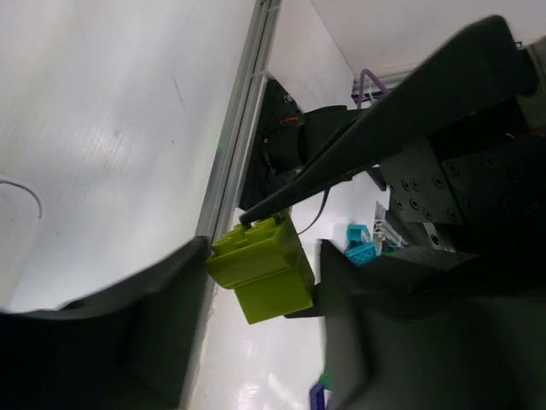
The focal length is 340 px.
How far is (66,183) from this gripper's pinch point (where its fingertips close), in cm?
20.0

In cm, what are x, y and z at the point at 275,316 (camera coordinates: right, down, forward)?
(0.1, 4.9, 15.2)

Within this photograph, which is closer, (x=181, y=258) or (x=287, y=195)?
(x=181, y=258)

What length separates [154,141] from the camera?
332 millimetres

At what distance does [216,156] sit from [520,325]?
0.388 meters

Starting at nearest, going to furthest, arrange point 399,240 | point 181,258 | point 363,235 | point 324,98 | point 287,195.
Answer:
point 181,258 < point 287,195 < point 324,98 < point 363,235 < point 399,240

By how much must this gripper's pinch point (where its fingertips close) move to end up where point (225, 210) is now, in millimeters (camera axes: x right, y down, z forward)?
(-52, -14, 262)

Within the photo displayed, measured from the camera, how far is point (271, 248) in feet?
0.430

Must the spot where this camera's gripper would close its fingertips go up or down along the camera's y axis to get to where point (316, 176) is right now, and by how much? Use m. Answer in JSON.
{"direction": "up", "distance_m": 0.029}

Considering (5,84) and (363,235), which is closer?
(5,84)

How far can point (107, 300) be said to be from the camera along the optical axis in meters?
0.078

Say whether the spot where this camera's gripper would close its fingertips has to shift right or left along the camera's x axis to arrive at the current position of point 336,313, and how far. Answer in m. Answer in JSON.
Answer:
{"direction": "right", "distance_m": 0.025}

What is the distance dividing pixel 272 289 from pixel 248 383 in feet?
1.171

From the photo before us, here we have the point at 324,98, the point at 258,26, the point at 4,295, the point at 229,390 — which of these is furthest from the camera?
the point at 324,98

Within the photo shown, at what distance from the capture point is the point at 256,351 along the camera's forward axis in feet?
1.490

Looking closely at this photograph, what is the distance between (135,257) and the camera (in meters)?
0.315

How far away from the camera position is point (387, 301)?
0.256 ft

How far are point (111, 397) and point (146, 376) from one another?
1.2cm

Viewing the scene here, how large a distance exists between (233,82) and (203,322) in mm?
294

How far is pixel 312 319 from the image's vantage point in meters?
0.587

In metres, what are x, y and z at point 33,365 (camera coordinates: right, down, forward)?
(-0.035, 0.023, 0.048)

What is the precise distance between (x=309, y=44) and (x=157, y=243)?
42.8 cm

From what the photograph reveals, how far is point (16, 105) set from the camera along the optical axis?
23.8cm

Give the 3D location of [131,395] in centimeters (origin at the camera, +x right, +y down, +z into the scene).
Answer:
(-3.3, 4.3, 7.6)

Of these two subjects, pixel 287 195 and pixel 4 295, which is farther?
pixel 4 295

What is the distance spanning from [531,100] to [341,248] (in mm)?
605

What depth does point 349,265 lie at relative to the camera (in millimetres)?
108
